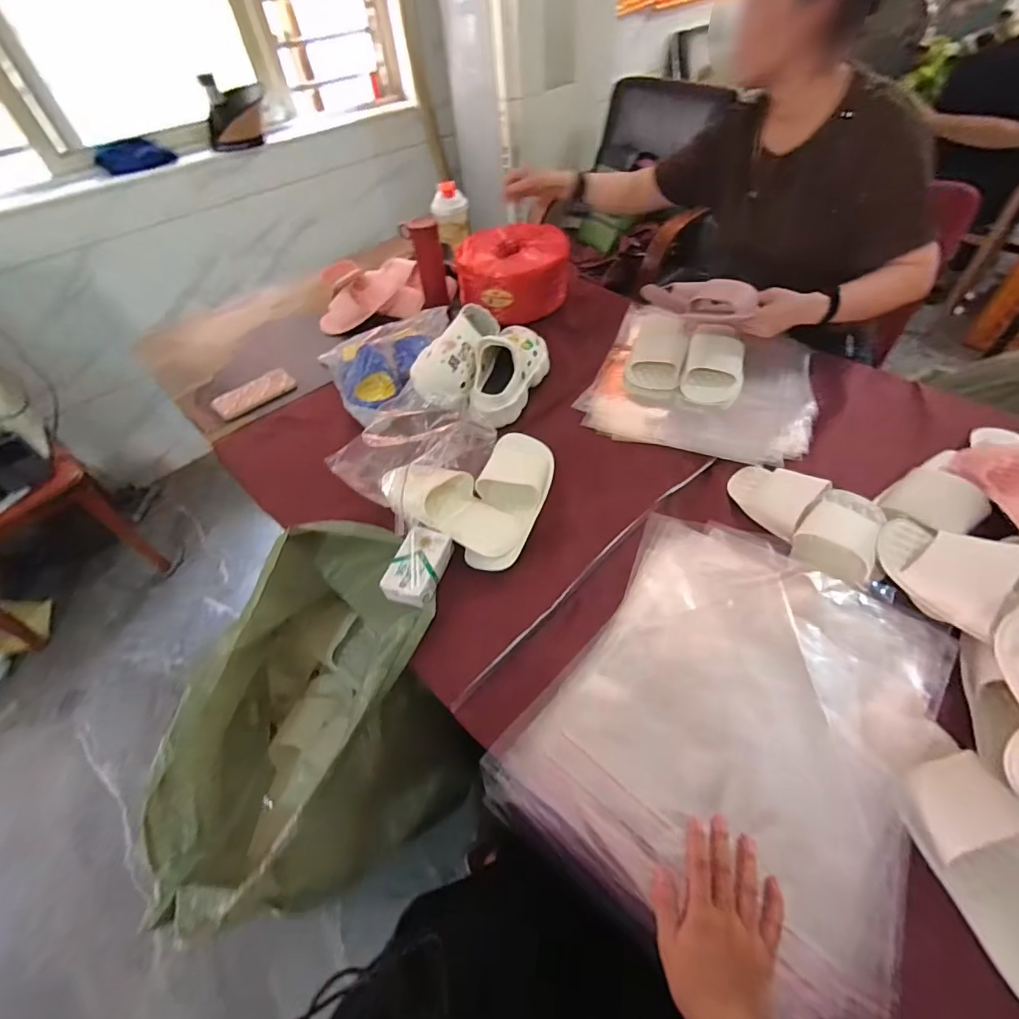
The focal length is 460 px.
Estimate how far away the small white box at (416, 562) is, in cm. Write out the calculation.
Endpoints: (435, 531), (399, 603)
Physical span ≈ 11.5 cm
Span in the image = √((435 − 399)² + (603 − 531)²) = 80 px
Depth = focal length × physical span ÷ span in the image = 460 × 11.5 ÷ 80 = 66.1 cm
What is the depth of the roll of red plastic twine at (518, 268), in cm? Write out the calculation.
Endpoints: (454, 268), (570, 268)
Physical span ≈ 28.4 cm
Span in the image = 570 − 454 = 116 px
Depth = focal length × physical span ÷ span in the image = 460 × 28.4 ÷ 116 = 112.6 cm
